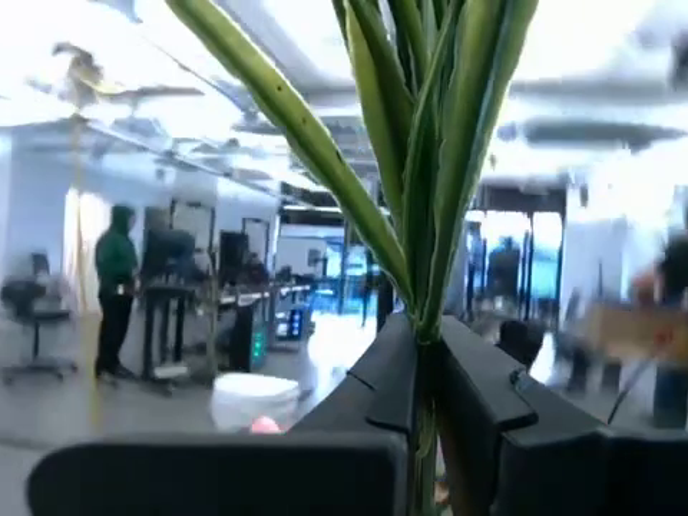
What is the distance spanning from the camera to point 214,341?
14.361ft

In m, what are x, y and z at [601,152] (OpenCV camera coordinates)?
(2.051, -0.841, 3.540)

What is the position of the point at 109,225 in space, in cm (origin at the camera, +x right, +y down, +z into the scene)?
(-208.2, -28.7, 431.3)

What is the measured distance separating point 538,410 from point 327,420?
0.028m

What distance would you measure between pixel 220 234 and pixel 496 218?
2.535 metres

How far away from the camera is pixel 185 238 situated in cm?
444.8

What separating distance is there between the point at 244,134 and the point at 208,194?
2.237 feet

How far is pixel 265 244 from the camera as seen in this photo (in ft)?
14.845

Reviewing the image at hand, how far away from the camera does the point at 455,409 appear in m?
0.081

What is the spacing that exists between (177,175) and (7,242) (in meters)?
1.470

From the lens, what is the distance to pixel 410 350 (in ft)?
0.275

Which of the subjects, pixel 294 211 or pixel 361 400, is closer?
pixel 361 400

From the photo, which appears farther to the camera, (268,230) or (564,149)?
(268,230)

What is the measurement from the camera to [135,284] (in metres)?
4.338

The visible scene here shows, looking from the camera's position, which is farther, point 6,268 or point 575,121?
point 6,268

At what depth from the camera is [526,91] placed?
137.27 inches

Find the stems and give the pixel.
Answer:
(422, 158)

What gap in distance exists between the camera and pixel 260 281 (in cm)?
446.3
